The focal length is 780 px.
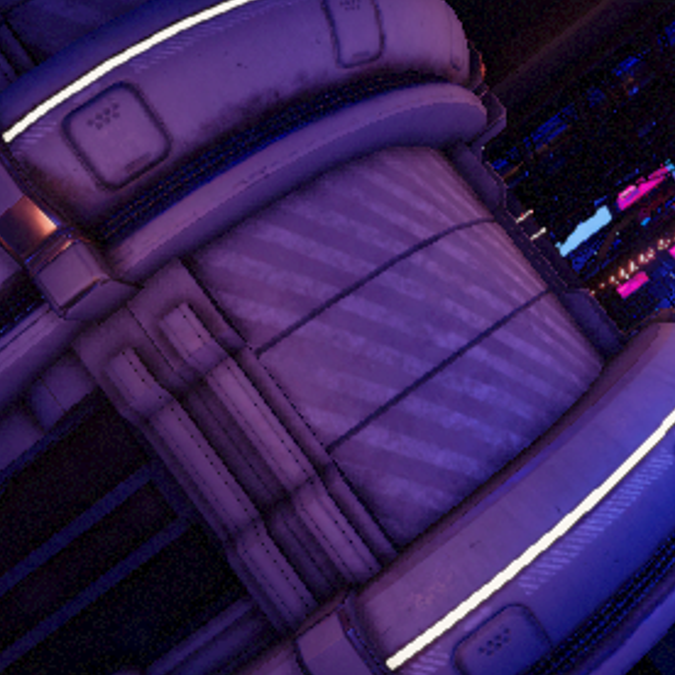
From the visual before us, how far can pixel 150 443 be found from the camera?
22.4 ft

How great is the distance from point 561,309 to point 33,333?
17.6ft

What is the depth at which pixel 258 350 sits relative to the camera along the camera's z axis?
6569 millimetres

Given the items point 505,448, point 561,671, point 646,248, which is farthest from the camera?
point 646,248

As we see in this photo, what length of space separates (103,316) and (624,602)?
4.72 m

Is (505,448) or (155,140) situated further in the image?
(505,448)

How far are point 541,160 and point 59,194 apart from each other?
1400 centimetres

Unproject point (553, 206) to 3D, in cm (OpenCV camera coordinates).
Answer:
(531, -311, 1908)

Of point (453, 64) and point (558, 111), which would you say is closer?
point (453, 64)

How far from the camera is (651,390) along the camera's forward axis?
6.40 meters

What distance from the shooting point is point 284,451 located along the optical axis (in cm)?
629

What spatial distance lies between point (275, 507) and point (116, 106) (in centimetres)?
331

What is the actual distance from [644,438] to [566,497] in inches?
35.6

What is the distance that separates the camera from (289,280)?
6732mm

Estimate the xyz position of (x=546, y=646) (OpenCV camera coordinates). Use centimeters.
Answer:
(151, 223, 541)

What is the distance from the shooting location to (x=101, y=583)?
6.88 metres

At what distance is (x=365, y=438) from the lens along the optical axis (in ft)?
21.2

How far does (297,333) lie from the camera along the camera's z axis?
6.62 meters

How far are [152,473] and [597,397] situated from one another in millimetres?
3872

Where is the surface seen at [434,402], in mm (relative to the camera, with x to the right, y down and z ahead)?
(840, 576, 6634)

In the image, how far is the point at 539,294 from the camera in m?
8.14

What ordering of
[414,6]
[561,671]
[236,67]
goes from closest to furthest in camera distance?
[561,671] → [236,67] → [414,6]
